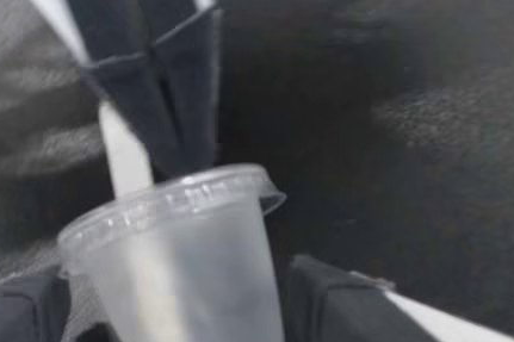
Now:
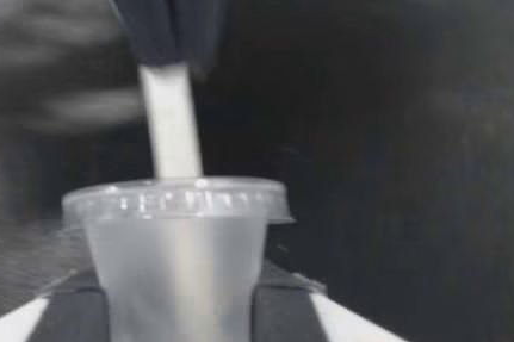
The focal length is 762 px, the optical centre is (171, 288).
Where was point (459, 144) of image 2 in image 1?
[417, 124]
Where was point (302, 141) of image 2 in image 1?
[260, 137]
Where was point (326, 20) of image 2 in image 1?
[276, 22]
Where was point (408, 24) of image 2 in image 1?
[356, 17]
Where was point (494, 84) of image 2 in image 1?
[446, 63]
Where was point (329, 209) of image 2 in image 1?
[292, 199]
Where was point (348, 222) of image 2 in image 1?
[312, 209]
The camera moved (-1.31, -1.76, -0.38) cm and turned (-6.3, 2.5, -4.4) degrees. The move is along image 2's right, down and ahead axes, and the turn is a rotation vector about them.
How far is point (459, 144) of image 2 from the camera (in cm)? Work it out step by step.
In image 1: (417, 124)
Lens distortion: small
Without the rotation = (417, 124) rotated by (6.3, -2.5, 4.4) degrees = (402, 55)
Shift in y = 55 − 144 = -89 px
Pixels from centre = 55 − 288 = -233 px
Depth = (focal length × move down − pixels from centre × move ahead) / shift = (762 × (-1.76) − (-233) × (-0.38)) / (-89) = (-1341.12 − 88.54) / (-89) = -1429.66 / (-89) = 16.1 cm
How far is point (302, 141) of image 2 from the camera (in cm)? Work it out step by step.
In image 1: (260, 137)
Lens distortion: small
Without the rotation = (260, 137) rotated by (6.3, -2.5, 4.4) degrees = (243, 55)
Shift in y = 55 − 141 = -86 px
Pixels from centre = 55 − 288 = -233 px
Depth = (focal length × move down − pixels from centre × move ahead) / shift = (762 × (-1.76) − (-233) × (-0.38)) / (-86) = (-1341.12 − 88.54) / (-86) = -1429.66 / (-86) = 16.6 cm
